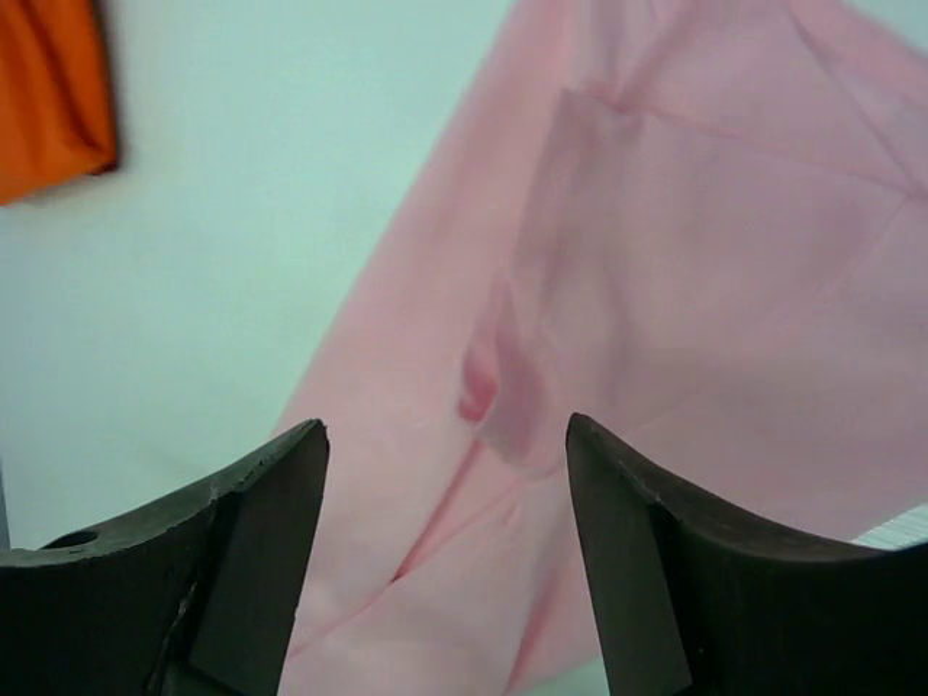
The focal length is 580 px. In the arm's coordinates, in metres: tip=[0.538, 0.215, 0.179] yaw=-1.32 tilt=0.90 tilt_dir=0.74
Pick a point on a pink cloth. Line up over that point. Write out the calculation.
Pink cloth: at (659, 231)
Going straight down, the gripper lands at: (596, 368)
Gap right in the image: about 0.026 m
Gap up in the image: about 0.057 m
Image right, in the arm's axes = (cos(yaw), sin(yaw)) = (cos(-1.32), sin(-1.32)) = (0.248, -0.969)
Image up, in the arm's axes = (-sin(yaw), cos(yaw)) = (0.969, 0.248)
Move = gap right * image right + gap up * image up = 0.026 * (0.248, -0.969) + 0.057 * (0.969, 0.248) = (0.062, -0.011) m
Goal = tip + move = (0.538, 0.215) + (0.062, -0.011) = (0.600, 0.204) m
Length of the move = sqrt(0.062^2 + (-0.011)^2) = 0.063 m
Already lined up (within 0.02 m)? 0.063 >= 0.02, so no
